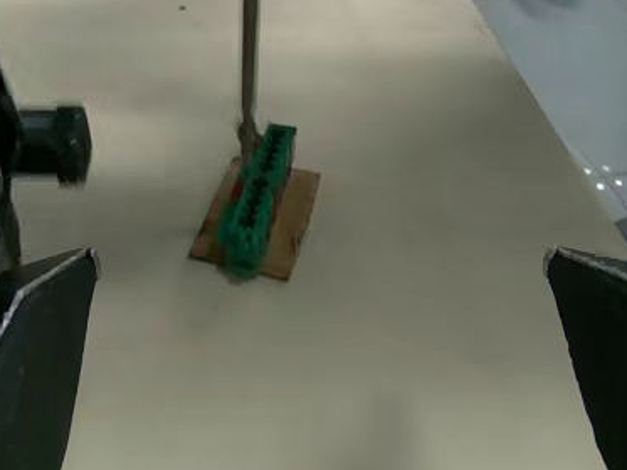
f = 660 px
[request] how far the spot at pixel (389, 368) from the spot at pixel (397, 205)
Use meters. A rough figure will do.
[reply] approximately 0.05 meters
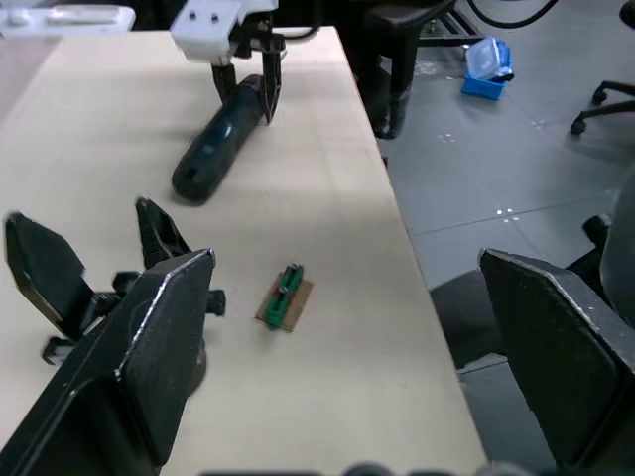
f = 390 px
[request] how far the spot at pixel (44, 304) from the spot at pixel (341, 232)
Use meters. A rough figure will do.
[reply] approximately 0.21 meters
